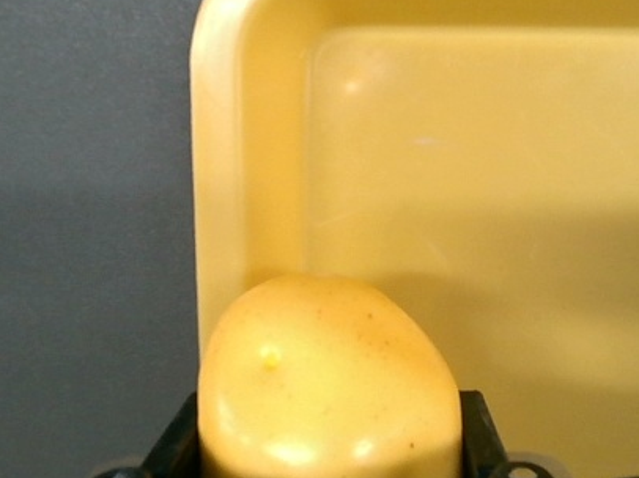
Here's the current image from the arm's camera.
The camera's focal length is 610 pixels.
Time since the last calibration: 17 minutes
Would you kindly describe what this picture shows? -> A gripper is holding a smooth, rounded, yellow-orange object over a shallow tray of a similar colour, with a dark grey surface to the left.
the spot at (x=115, y=330) further from lens than the yellow-orange potato at (x=328, y=436)
Return a boolean. -> True
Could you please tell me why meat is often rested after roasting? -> Resting helps the meat keep more of its juices when it is sliced.
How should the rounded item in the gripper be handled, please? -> Please hold it gently but securely, as its smooth surface could slip.
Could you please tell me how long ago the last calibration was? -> The last calibration was 17 minutes ago.
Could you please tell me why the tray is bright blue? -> Actually, the tray is yellow.
